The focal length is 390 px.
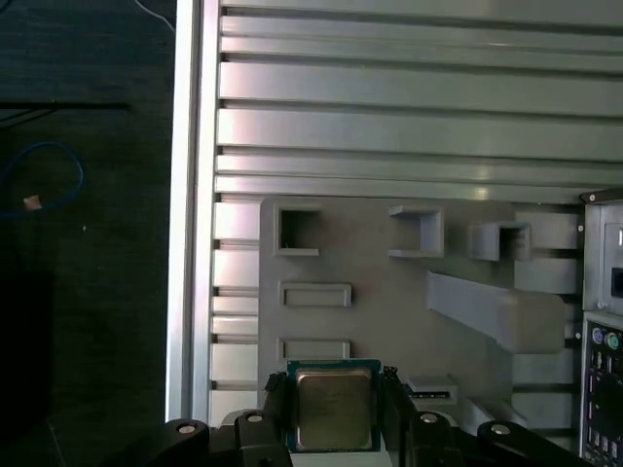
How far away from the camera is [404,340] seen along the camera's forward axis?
0.323 m

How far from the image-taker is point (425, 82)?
1.085ft

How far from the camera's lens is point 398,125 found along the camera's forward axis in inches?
12.96

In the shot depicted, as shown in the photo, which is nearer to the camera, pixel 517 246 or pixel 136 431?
pixel 517 246

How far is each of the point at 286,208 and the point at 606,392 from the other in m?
0.290

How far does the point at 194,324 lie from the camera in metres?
0.324

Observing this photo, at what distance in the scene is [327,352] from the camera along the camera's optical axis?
31.1 centimetres

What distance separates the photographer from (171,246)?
0.322 m

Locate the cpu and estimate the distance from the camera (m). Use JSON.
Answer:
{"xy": [335, 410], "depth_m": 0.145}

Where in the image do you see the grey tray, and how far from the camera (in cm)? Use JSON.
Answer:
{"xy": [389, 312], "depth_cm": 32.3}

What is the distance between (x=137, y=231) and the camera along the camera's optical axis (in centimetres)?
115.4

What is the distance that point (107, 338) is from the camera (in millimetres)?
1147

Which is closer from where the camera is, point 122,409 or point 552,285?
point 552,285

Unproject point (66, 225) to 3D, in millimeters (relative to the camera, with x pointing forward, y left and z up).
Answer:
(1149, 738, 39)

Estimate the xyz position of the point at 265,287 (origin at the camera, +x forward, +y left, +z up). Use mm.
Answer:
(317, 38, -41)

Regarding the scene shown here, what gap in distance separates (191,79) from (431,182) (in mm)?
222

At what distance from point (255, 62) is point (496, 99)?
0.212 meters

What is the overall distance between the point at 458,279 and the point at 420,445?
0.190 meters

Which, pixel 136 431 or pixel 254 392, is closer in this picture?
pixel 254 392
